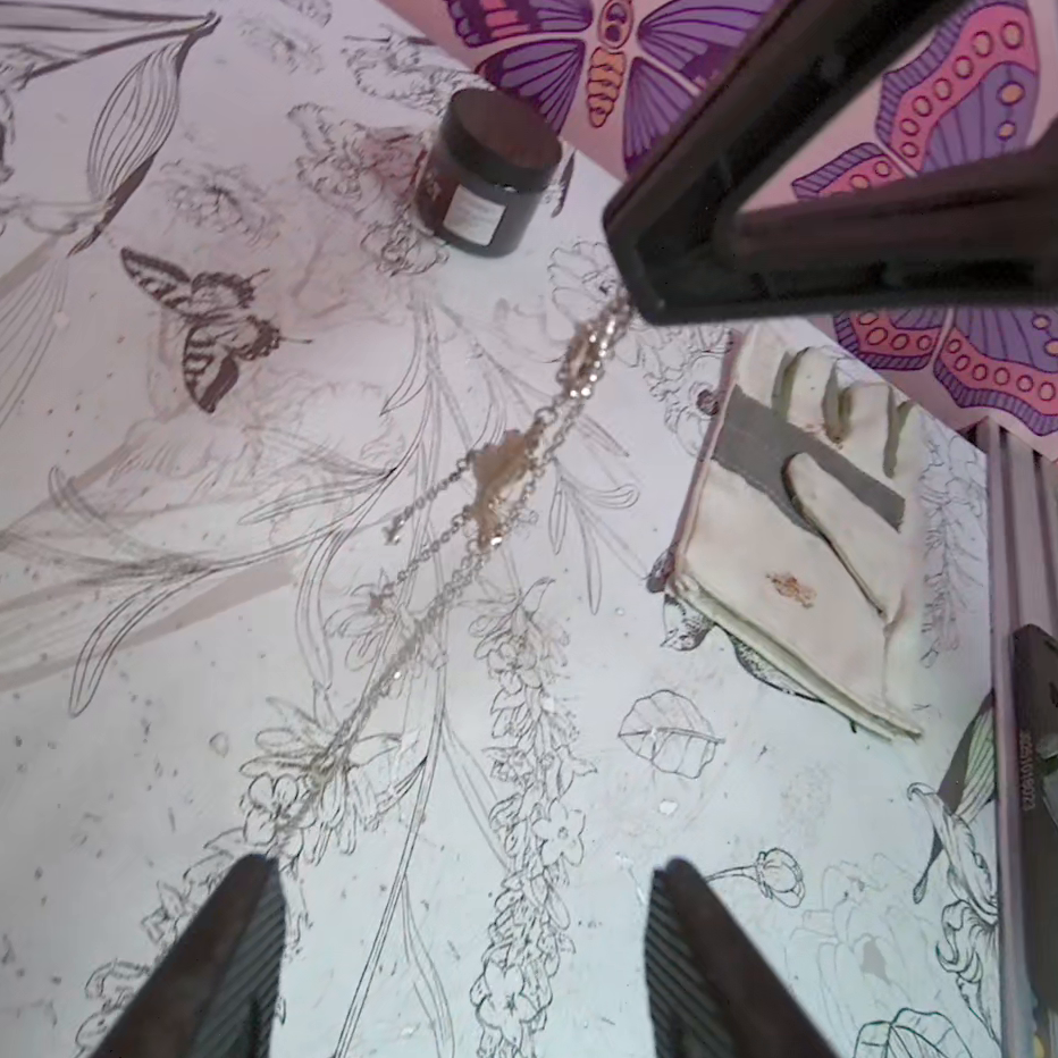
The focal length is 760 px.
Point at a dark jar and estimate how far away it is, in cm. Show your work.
Pixel: (490, 178)
Opposite edges: (431, 144), (541, 200)
Apparent size = √((541 - 431)² + (200 - 144)²) = 123 px
True size ≈ 6.8 cm
Depth = focal length × true size / apparent size = 760 × 6.8 / 123 = 42.0 cm
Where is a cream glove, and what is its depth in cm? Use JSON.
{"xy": [811, 500], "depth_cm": 42.5}
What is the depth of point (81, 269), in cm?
32.7
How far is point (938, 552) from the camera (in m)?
0.47
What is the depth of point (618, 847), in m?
0.27
